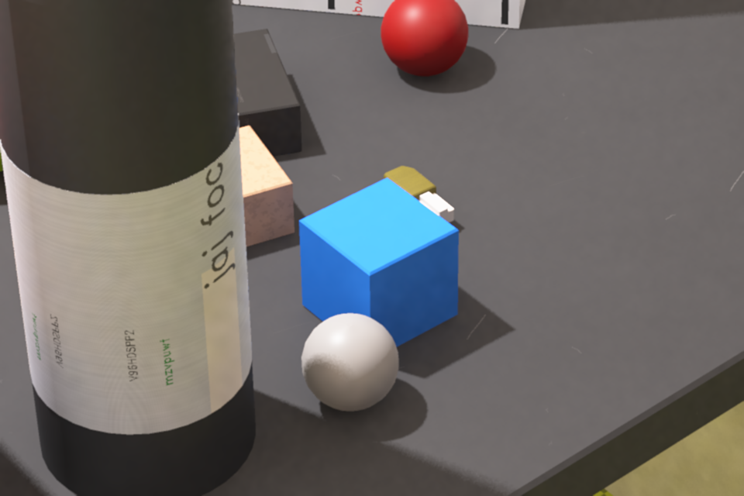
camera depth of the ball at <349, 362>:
96.9 centimeters
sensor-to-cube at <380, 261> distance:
99.6 centimeters
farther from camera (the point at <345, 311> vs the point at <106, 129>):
The point at <345, 311>
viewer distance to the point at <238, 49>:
115.7 centimeters
